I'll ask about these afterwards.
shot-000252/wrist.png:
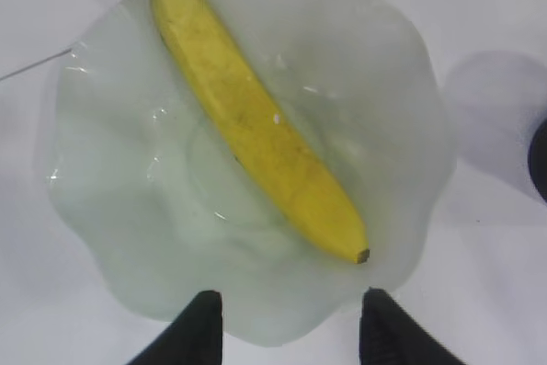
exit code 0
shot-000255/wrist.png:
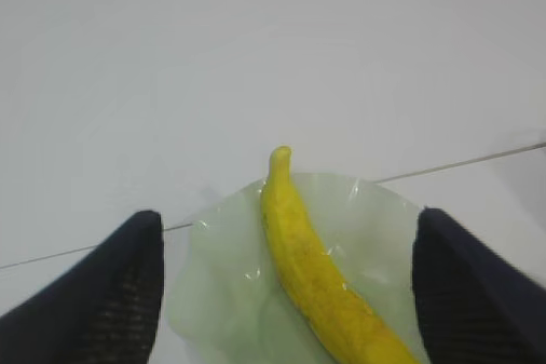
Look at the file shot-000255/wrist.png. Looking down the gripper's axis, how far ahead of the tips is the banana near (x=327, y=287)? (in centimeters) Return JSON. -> {"estimate_cm": 21.1}
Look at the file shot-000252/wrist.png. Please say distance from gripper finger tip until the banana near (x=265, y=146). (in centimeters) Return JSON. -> {"estimate_cm": 15.6}
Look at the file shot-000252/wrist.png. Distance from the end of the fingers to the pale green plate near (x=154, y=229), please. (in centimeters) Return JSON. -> {"estimate_cm": 17.5}
